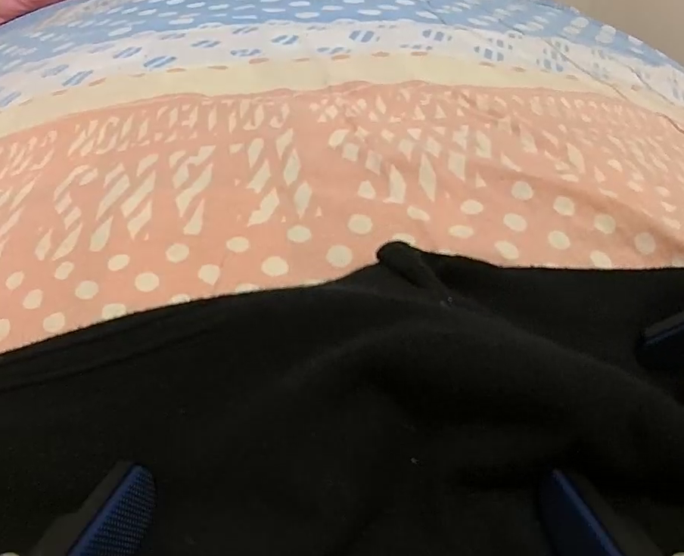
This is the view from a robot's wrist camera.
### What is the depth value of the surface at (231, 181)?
Looks like 20.9 cm.

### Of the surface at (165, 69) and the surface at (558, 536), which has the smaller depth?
It looks like the surface at (558, 536) is nearer.

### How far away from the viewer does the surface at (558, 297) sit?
I'd estimate 13.5 cm.

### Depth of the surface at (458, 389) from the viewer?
About 9.7 cm from the camera.

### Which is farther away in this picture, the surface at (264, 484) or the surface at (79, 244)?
It would be the surface at (79, 244).

